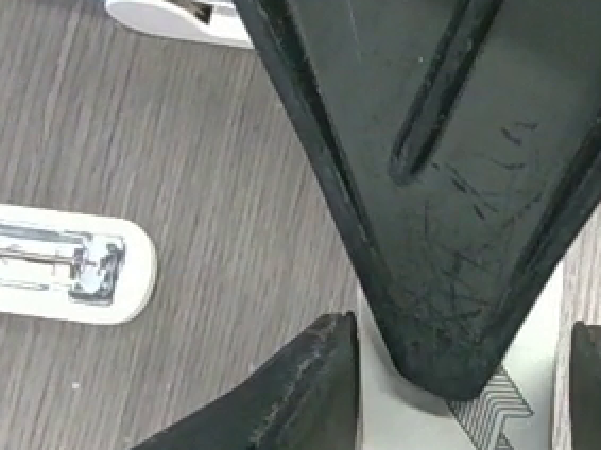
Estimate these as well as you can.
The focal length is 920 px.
The camera sees pixel (69,185) at a depth of 0.28 m.
From the viewpoint of this photo, pixel (487,359) is 0.12 m away.
As far as I can tell, pixel (434,364) is 0.13 m from the camera.
The distance of pixel (487,359) from pixel (226,22) is about 0.17 m.
The estimated distance from pixel (421,62) to pixel (434,364) is 0.04 m.
In this photo, of pixel (122,60) and pixel (421,62), the one closer to the camera is pixel (421,62).
Pixel (226,22) has a depth from the camera of 0.27 m.
The estimated depth of pixel (60,240) from the camera is 0.26 m.
